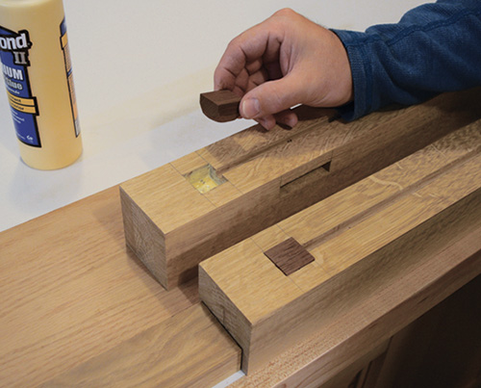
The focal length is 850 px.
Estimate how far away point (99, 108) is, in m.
1.032
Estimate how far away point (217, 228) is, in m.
0.762
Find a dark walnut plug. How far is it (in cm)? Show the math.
Pixel: (220, 105)
Endpoints: (200, 102), (238, 108)
Span in pixels = √((238 − 200)² + (108 − 102)²) = 38 px
Physical span ≈ 3.6 cm
Depth = focal length × physical span / span in pixels = 850 × 3.6 / 38 = 80.5 cm
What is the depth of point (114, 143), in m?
0.976
